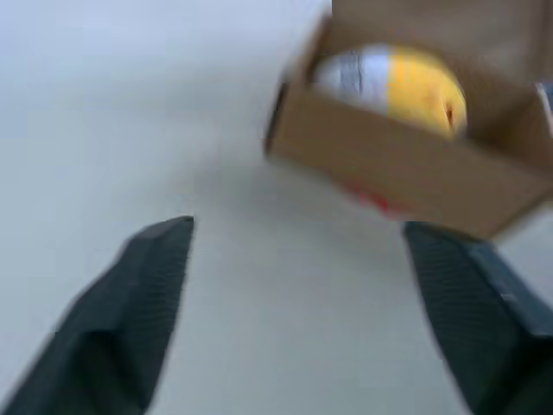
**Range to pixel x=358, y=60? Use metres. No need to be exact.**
Around 0.22 m.

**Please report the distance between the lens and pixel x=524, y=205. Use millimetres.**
Estimated at 190 mm.

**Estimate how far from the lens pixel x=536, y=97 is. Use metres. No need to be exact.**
That's 0.23 m.

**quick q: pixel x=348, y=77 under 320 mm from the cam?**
Yep

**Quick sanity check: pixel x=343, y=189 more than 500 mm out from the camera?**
Nope

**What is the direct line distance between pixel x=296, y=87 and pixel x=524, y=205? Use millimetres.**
Around 144 mm.

